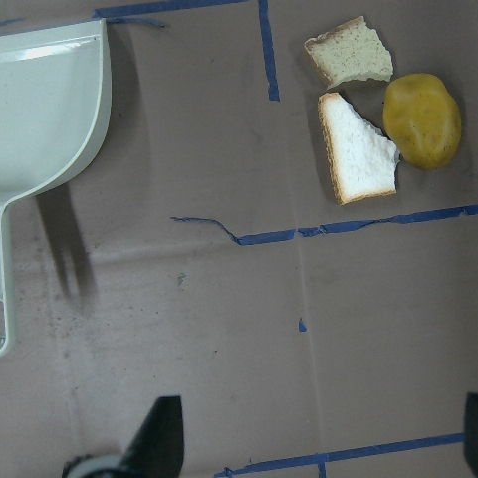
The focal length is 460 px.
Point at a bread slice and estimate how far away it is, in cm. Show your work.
Location: (361, 156)
Edge pixels: (327, 150), (387, 138)
Size in pixels = sqrt((387 - 327)**2 + (150 - 138)**2) = 61 px
Physical size ~ 6.1 cm
Depth = focal length * physical size / size in pixels = 460 * 6.1 / 61 = 46.0 cm
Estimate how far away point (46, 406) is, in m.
0.47
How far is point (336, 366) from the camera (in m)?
0.48
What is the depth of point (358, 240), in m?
0.47
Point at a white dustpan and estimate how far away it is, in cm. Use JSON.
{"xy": [39, 85], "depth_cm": 44.9}
